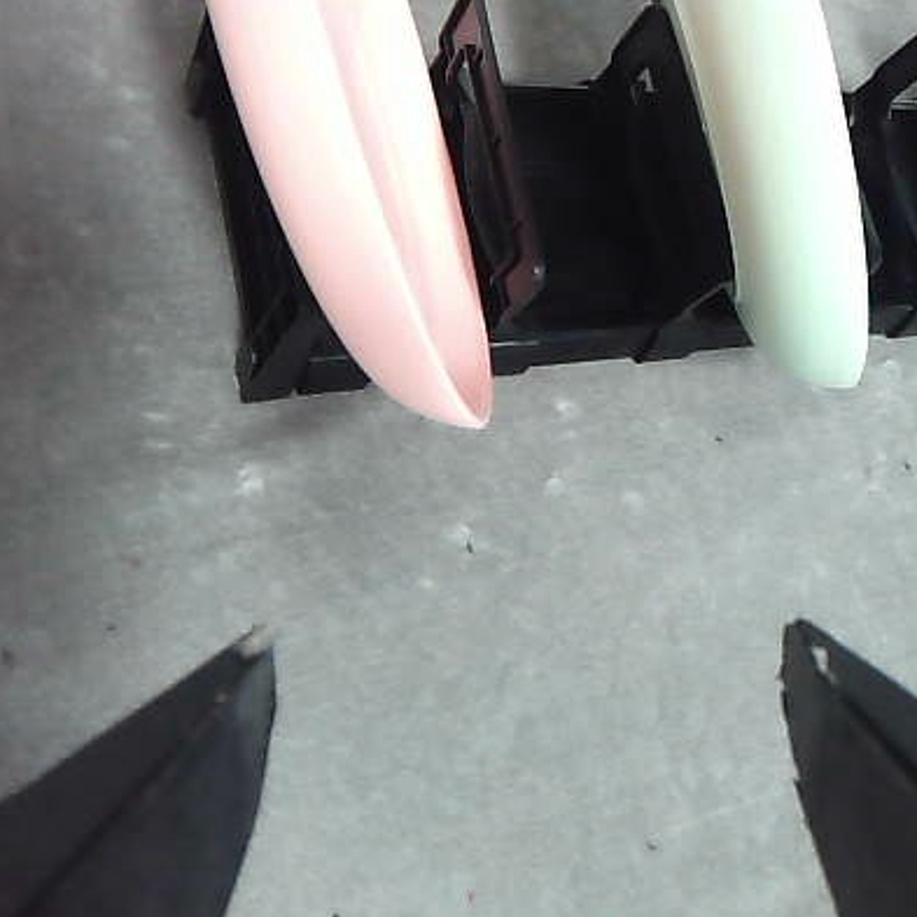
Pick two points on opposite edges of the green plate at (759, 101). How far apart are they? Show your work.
Real span ≈ 4.2 cm
Opposite edges: (703, 129), (841, 94)
Span in pixels = sqrt((841 - 703)^2 + (129 - 94)^2) = 142 px
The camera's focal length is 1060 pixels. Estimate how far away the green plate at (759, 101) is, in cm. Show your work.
Distance = focal length * real span / span in pixels = 1060 * 4.2 / 142 = 31.4 cm
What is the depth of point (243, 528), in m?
0.341
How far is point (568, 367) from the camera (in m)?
0.412
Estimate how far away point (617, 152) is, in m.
0.423
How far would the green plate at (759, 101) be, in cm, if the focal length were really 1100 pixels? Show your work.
Distance = focal length * real span / span in pixels = 1100 * 4.2 / 142 = 32.5 cm
